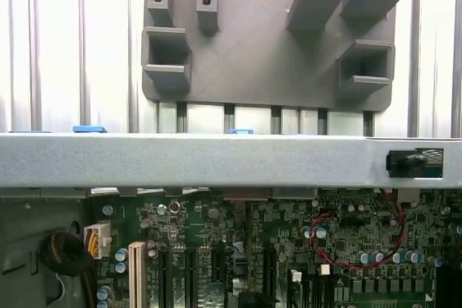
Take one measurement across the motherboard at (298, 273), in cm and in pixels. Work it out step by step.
Actual span ≈ 27.3 cm
Endpoints: (97, 272), (436, 275)
Apparent span = √((436 - 97)² + (275 - 272)²) = 339 px
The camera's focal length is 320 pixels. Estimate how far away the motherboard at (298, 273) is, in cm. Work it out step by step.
Distance = focal length · actual span / apparent span = 320 · 27.3 / 339 = 25.8 cm
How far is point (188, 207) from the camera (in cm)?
25.3
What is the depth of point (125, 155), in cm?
10.1
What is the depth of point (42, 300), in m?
0.193
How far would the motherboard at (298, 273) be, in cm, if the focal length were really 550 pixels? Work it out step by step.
Distance = focal length · actual span / apparent span = 550 · 27.3 / 339 = 44.3 cm
